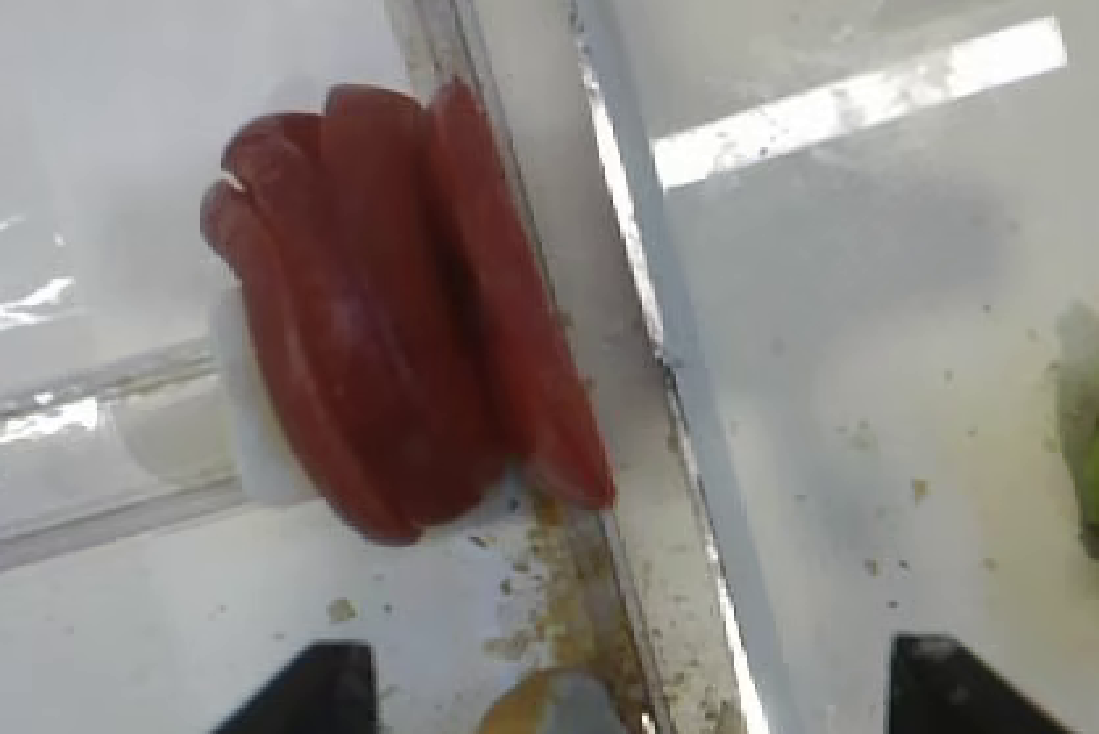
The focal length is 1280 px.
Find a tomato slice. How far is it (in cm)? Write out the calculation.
Position in the image: (535, 382)
Edges: (440, 94), (577, 503)
Size in the image = √((577 - 440)² + (503 - 94)²) = 431 px
Real size ≈ 7.4 cm
Depth = focal length · real size / size in the image = 1280 · 7.4 / 431 = 22.0 cm
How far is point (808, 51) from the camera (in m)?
0.268
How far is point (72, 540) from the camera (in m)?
0.276
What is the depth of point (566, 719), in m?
0.220
